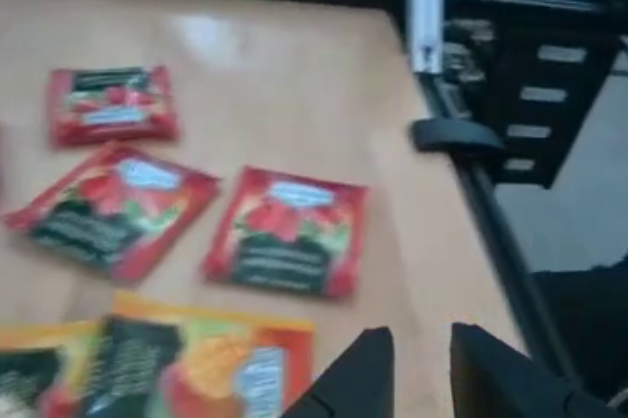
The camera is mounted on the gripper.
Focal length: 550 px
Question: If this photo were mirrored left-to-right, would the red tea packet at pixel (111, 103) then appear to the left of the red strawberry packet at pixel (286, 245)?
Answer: no

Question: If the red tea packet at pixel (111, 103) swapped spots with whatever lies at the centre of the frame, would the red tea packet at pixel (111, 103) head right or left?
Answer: right

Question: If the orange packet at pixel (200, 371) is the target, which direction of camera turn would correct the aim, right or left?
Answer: left

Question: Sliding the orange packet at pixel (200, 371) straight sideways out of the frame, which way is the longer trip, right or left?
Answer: right

